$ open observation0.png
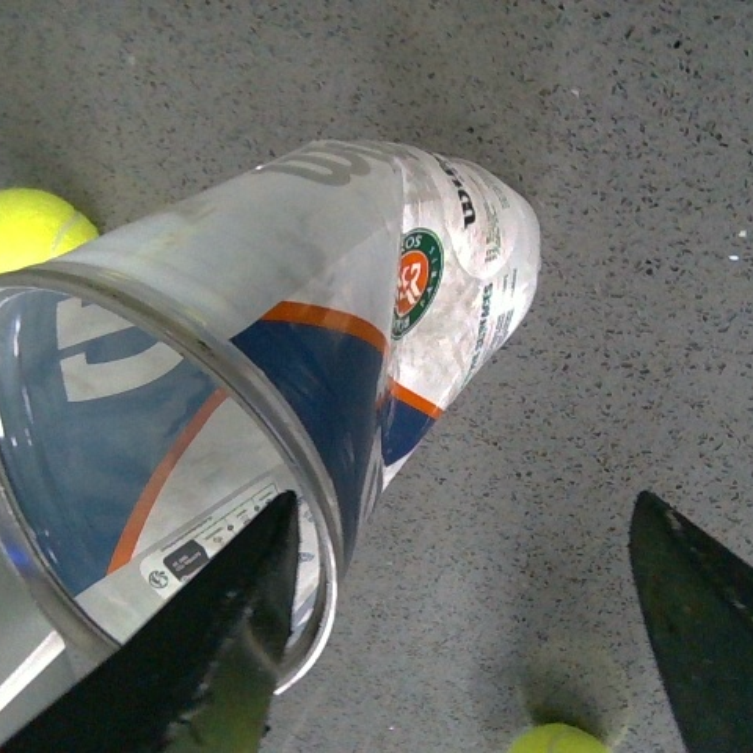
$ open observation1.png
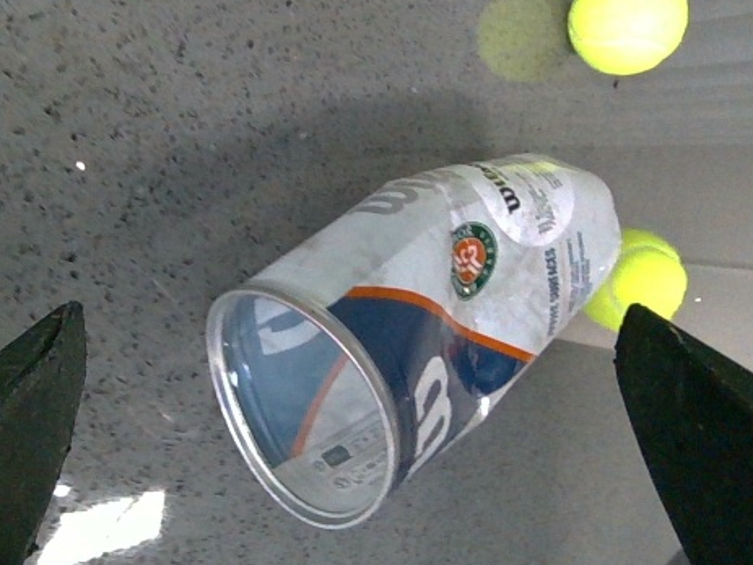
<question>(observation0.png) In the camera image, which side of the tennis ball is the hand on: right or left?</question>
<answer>right</answer>
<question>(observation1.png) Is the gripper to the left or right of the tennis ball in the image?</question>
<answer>left</answer>
